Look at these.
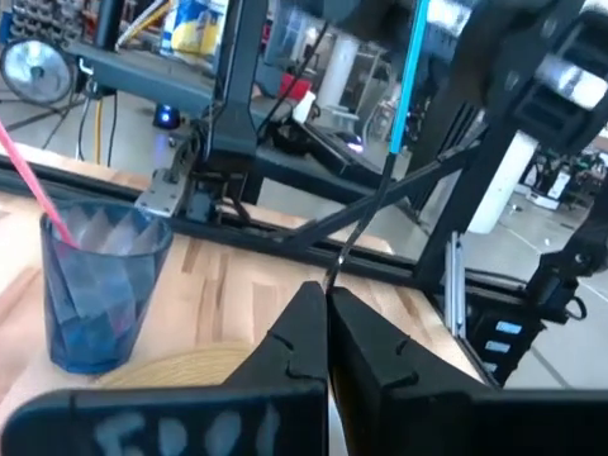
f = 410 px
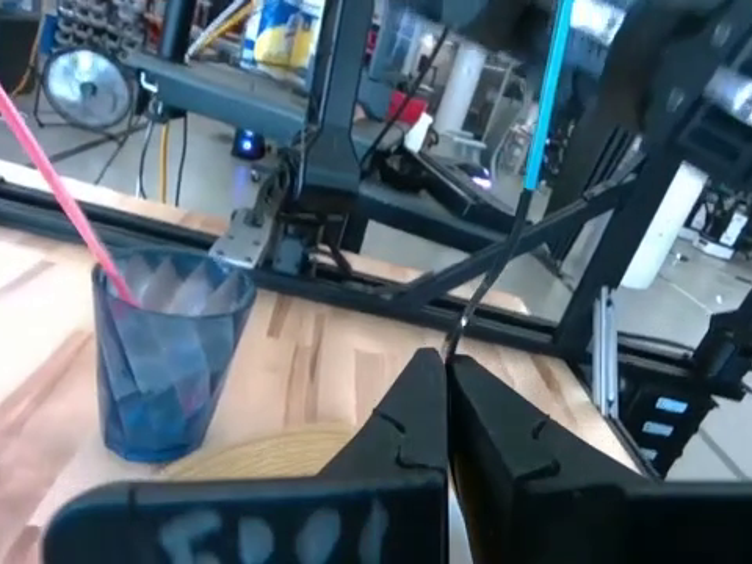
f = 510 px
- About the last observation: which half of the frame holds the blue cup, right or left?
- left
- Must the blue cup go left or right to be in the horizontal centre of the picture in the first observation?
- right
